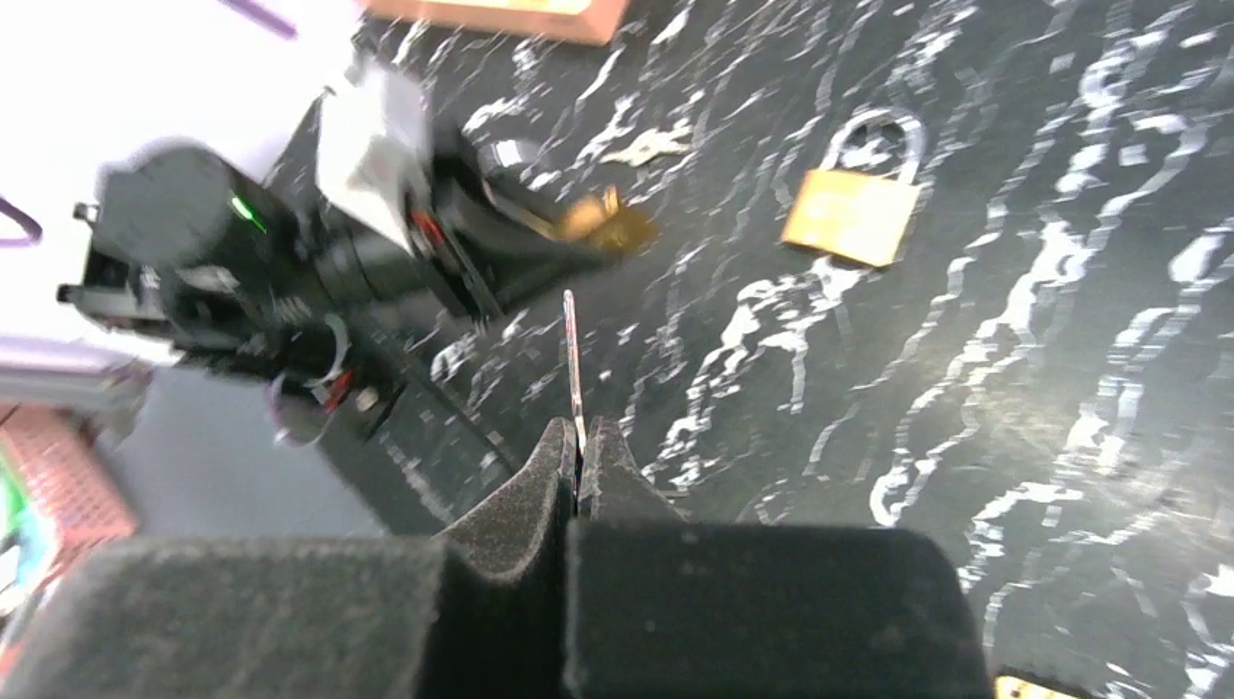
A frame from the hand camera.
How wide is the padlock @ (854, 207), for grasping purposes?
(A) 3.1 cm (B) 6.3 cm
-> B
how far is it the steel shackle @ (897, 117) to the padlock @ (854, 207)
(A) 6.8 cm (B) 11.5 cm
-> A
